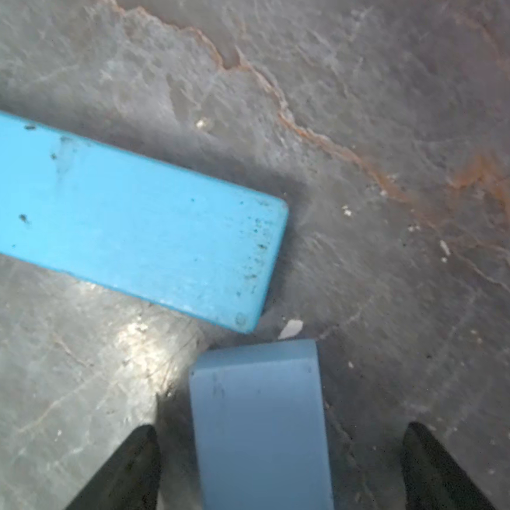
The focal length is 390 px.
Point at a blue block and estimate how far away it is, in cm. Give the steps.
Position in the image: (171, 236)
Edge pixels: (68, 272), (107, 146)
Apparent size = √((107 − 68)² + (272 − 146)²) = 132 px
Real size ≈ 2.8 cm
Distance from the camera = focal length × real size / apparent size = 390 × 2.8 / 132 = 8.3 cm
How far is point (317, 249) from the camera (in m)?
0.10
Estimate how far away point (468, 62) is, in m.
0.10
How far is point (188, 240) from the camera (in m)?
0.09
